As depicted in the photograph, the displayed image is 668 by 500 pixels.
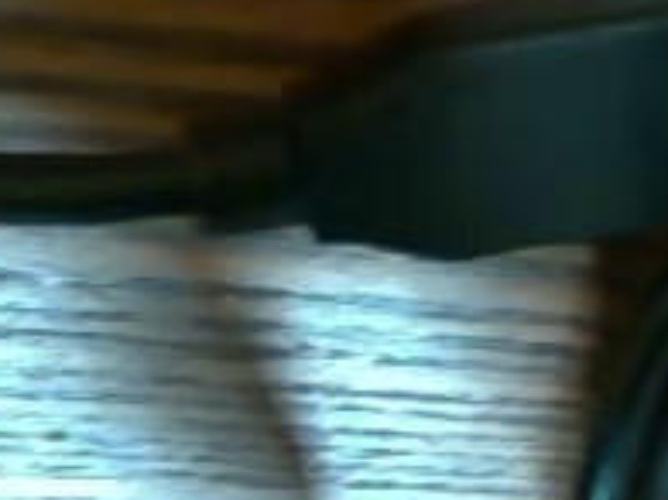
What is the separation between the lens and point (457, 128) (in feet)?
0.247

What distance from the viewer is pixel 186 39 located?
0.079 metres

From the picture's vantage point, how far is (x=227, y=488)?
3.88 inches

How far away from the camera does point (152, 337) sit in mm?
91

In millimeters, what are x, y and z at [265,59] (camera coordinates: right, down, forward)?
(-4, -13, 80)

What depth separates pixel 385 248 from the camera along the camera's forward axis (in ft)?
0.263

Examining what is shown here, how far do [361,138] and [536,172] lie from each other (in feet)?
0.040

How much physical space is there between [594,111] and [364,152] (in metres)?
0.016

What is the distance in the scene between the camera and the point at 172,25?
0.258ft

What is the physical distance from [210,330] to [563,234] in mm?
30

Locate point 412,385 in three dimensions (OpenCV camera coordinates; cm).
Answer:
(0.7, 1.1, 9.4)

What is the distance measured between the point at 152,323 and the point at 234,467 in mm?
16

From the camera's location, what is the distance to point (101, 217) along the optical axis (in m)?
0.084

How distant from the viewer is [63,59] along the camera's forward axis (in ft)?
0.262

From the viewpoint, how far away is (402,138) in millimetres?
76

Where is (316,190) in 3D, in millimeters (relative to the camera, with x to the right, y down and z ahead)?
(-1, -4, 80)
